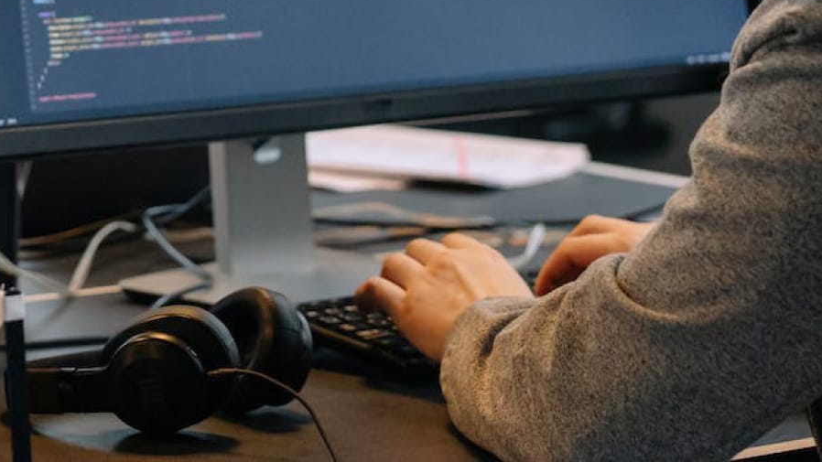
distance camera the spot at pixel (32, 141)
The camera sees the spot at pixel (32, 141) at a depth of 1.79 m.
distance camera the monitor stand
The camera sees the monitor stand at a depth of 1.95 m.
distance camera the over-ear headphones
The camera sees the over-ear headphones at a depth of 1.54 m.
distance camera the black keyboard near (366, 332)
The camera sees the black keyboard near (366, 332) at a depth of 1.72 m.
